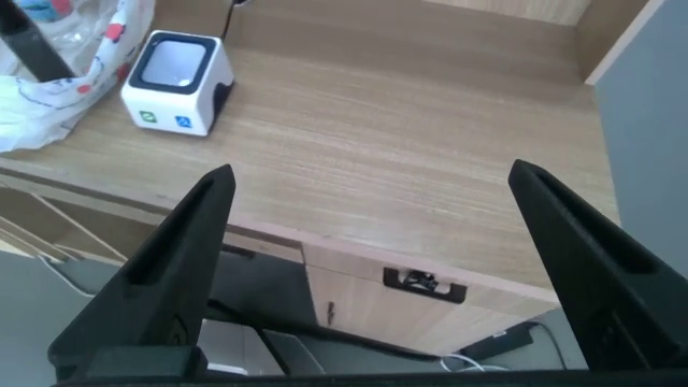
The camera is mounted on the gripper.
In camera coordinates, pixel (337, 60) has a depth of 21.0 in.
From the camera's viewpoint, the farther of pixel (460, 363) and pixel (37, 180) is pixel (460, 363).
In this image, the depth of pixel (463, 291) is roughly 17.4 in.
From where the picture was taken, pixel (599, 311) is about 3.1 in away.
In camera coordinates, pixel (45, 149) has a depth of 16.7 in.
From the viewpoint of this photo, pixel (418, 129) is 18.3 in away.
